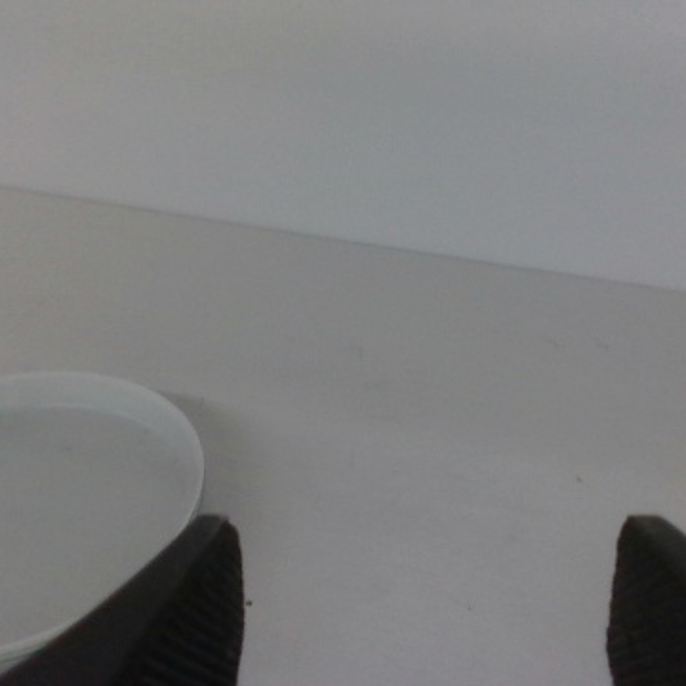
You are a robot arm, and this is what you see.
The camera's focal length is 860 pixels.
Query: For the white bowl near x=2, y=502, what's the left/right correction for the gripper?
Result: Left 202 millimetres
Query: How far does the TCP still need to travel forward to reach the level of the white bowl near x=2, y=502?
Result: About 282 millimetres
